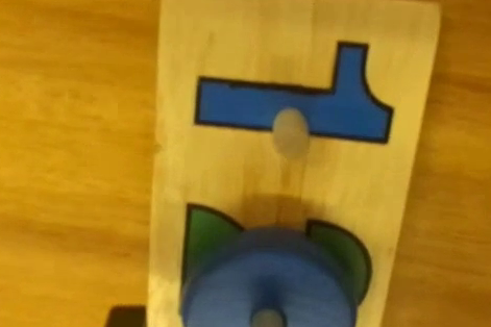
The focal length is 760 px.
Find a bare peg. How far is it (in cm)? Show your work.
Location: (291, 134)
Edge pixels: (285, 109), (296, 160)
Span in the image = √((296 − 285)² + (160 − 109)²) = 52 px
Real span ≈ 1.1 cm
Distance from the camera = focal length × real span ÷ span in the image = 760 × 1.1 ÷ 52 = 16.1 cm
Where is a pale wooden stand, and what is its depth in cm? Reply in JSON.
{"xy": [218, 167], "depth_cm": 16.1}
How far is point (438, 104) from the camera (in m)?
0.161
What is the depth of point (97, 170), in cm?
17.3
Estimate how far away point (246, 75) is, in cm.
15.3
